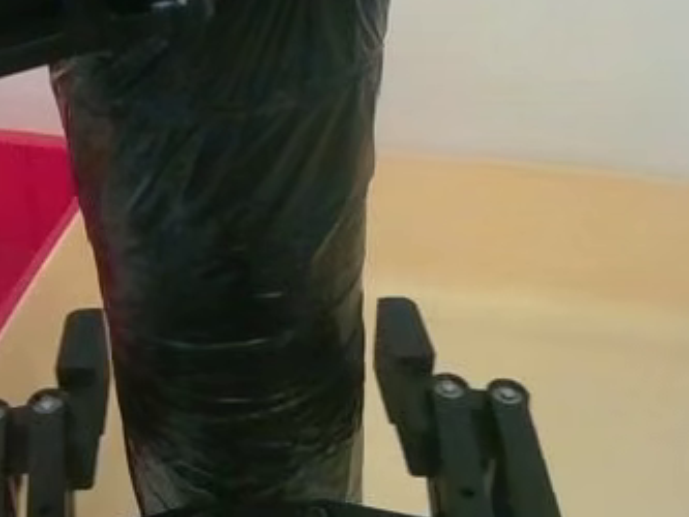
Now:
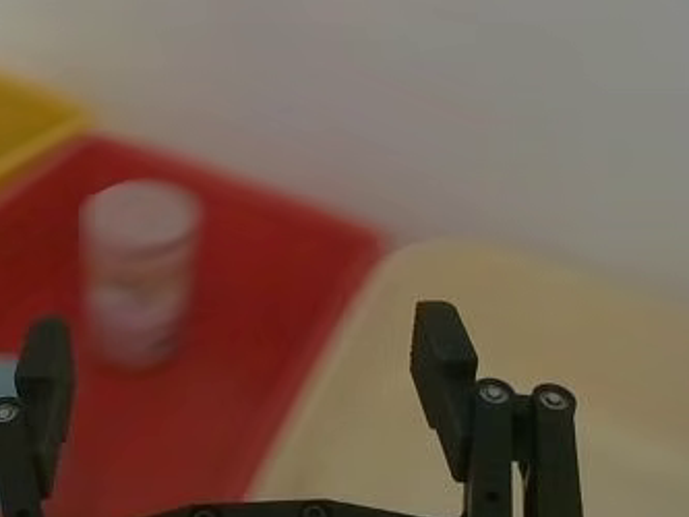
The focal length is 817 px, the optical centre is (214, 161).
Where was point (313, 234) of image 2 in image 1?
[53, 163]
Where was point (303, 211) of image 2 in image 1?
[39, 144]
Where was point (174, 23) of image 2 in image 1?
out of view
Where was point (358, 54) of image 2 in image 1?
out of view
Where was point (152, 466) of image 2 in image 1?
out of view
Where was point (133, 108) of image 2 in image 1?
out of view
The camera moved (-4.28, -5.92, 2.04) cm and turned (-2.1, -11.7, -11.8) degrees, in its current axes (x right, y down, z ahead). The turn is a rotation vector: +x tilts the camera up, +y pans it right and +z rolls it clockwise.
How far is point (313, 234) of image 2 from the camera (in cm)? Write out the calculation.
Same point in image 1: (53, 163)
Lens distortion: small
Corrected for the turn = (53, 163) rotated by (2.1, 11.7, 11.8) degrees = (227, 118)
Disparity in y = 118 - 234 = -116 px
Pixels from centre = 118 - 161 = -43 px
Depth = (focal length × move down - pixels from centre × move ahead) / disparity = (817 × (-5.92) - (-43) × 2.04) / (-116) = (-4836.64 - (-87.72)) / (-116) = -4748.92 / (-116) = 40.9 cm
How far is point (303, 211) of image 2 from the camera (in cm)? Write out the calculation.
Same point in image 1: (39, 144)
Lens distortion: small
Corrected for the turn = (39, 144) rotated by (2.1, 11.7, 11.8) degrees = (217, 97)
Disparity in y = 97 - 211 = -114 px
Pixels from centre = 97 - 161 = -64 px
Depth = (focal length × move down - pixels from centre × move ahead) / disparity = (817 × (-5.92) - (-64) × 2.04) / (-114) = (-4836.64 - (-130.56)) / (-114) = -4706.08 / (-114) = 41.3 cm
